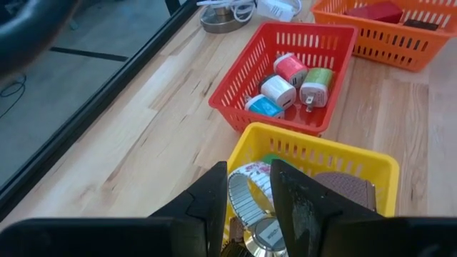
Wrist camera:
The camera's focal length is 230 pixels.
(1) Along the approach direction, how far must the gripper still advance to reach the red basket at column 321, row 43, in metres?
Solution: 0.199 m
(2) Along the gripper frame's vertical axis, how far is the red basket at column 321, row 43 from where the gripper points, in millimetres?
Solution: 60 mm up
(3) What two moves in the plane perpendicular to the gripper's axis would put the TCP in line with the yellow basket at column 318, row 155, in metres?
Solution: 0.061 m right, then 0.027 m down
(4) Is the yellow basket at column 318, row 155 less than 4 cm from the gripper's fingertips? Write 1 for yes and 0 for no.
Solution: 0
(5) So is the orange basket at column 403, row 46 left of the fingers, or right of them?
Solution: right
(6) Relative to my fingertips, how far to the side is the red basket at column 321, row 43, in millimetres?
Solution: 99 mm right
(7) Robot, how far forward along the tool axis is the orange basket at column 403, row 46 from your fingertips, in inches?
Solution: 6.7 in
